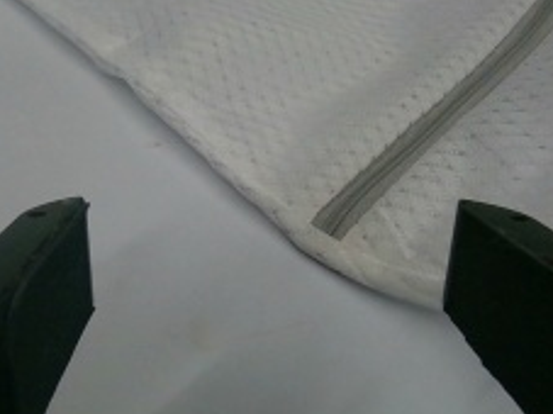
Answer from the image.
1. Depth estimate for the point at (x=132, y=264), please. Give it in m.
0.149 m
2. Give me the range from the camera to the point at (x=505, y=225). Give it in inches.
3.6 in
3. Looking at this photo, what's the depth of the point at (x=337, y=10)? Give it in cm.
24.7 cm
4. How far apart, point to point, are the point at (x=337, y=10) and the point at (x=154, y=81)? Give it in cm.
10.0 cm
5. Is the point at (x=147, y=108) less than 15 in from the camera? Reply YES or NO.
YES
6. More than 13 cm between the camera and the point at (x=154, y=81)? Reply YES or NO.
YES
